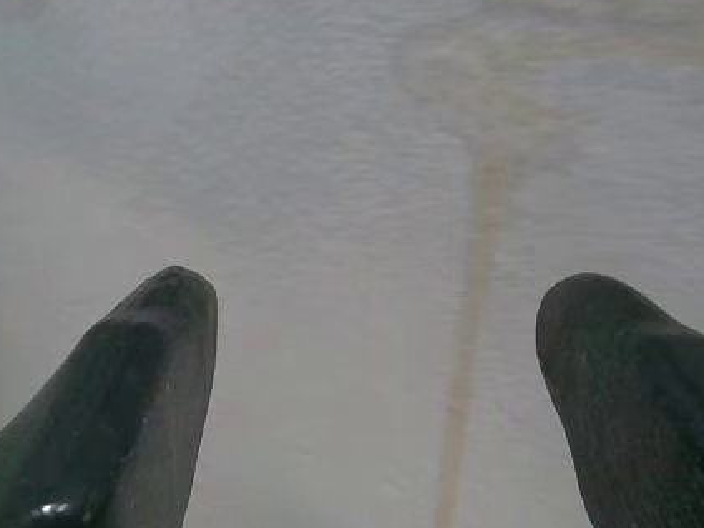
Which of point <696, 78> and point <251, 4> is the camera farther from?
point <251, 4>
Which of point <495, 141> and point <583, 381> is the camera farther from?
point <495, 141>
Which of point <183, 381> and point <605, 153> is the camera farther from?
point <605, 153>
Depth reading at point <63, 419>?
6.1 cm
How far is point <183, 381> located from point <63, 419>?
1.7 cm
Give the 3D distance separating point <495, 141> and point <605, 153>.
3.0 cm
